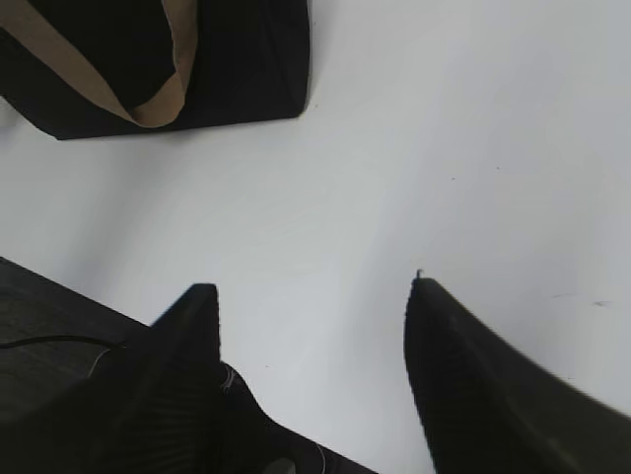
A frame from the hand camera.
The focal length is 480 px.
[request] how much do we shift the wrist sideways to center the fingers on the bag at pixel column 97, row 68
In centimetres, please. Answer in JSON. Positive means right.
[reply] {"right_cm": -16.2}
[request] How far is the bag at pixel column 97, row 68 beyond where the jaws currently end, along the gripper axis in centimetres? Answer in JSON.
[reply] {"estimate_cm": 29.9}
